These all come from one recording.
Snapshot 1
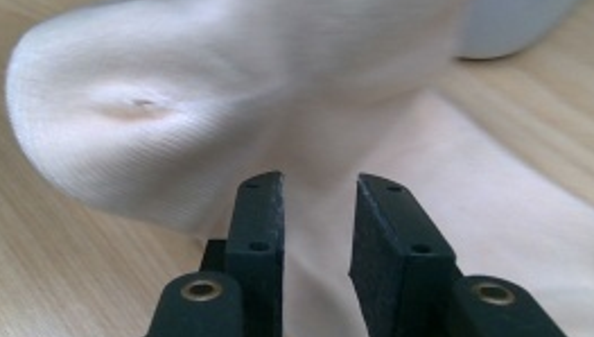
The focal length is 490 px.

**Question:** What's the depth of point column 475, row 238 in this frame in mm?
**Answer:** I'd say 133 mm.

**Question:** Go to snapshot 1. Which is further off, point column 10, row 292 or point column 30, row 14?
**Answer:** Farther: point column 30, row 14

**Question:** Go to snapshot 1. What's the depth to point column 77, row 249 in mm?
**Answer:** The depth is 134 mm.

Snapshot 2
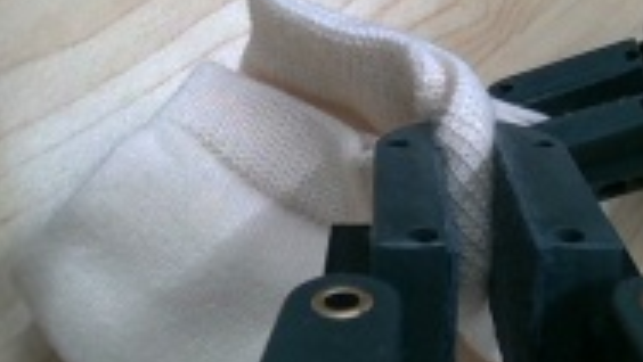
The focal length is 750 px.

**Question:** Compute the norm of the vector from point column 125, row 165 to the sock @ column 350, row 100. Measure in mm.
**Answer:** 37 mm or so.

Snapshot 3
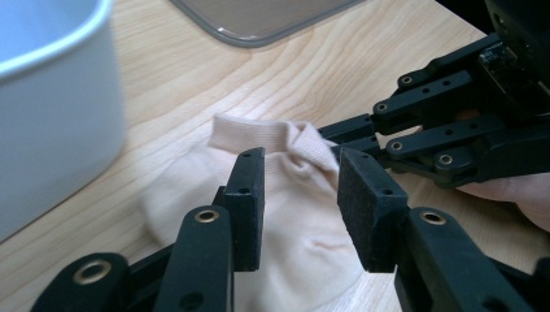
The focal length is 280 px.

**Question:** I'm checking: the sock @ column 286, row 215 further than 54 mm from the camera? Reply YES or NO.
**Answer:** YES

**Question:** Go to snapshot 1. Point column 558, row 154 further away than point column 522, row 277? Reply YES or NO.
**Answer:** YES

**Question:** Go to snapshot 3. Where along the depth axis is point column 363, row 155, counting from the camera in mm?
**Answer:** About 88 mm.

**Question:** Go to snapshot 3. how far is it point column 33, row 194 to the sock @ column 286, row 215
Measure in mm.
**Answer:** 97 mm

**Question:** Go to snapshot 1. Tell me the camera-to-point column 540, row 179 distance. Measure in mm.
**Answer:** It's roughly 143 mm from the lens.

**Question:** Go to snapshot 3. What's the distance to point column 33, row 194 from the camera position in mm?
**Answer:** 104 mm.

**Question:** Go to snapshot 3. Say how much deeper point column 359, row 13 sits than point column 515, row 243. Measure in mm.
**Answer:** Close to 117 mm.

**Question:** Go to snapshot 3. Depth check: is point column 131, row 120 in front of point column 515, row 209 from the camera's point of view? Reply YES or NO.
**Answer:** YES

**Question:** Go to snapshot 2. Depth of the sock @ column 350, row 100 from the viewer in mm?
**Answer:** About 123 mm.

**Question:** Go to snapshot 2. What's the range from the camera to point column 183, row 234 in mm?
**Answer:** Its depth is about 106 mm.

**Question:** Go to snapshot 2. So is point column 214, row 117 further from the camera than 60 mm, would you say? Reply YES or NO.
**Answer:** YES

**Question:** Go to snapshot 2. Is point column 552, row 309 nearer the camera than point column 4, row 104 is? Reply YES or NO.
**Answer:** YES

